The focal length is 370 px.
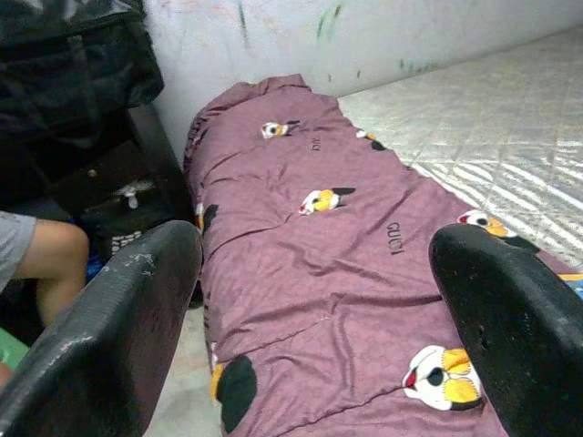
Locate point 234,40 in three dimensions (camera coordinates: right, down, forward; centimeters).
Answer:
(-20.5, -62.3, 129.9)

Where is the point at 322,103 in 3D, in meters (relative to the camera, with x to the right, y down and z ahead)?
(0.102, -0.385, 1.250)

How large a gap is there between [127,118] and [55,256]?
40.0 centimetres

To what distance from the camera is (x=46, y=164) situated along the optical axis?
1018mm

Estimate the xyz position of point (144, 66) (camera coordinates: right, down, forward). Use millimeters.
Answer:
(-392, -400, 975)

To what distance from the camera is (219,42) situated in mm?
1292

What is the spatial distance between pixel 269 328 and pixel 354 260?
17.8cm

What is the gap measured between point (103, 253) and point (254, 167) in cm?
52.8

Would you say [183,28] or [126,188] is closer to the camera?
[126,188]

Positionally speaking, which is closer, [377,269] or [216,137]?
[377,269]

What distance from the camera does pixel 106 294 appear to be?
0.062 m

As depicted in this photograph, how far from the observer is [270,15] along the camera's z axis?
1288mm

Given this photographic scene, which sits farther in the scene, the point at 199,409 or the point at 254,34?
the point at 254,34

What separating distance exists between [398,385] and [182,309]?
390mm

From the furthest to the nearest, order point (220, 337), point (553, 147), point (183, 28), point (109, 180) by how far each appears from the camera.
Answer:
1. point (183, 28)
2. point (109, 180)
3. point (553, 147)
4. point (220, 337)

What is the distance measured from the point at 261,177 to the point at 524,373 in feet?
2.985

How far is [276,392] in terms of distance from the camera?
1.474 ft

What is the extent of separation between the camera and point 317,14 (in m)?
1.320

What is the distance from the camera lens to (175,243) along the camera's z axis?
0.280 feet

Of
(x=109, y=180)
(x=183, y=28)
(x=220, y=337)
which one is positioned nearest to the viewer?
(x=220, y=337)

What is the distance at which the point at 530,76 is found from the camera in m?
1.215

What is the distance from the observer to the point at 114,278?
0.066m

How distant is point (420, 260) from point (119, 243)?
857mm
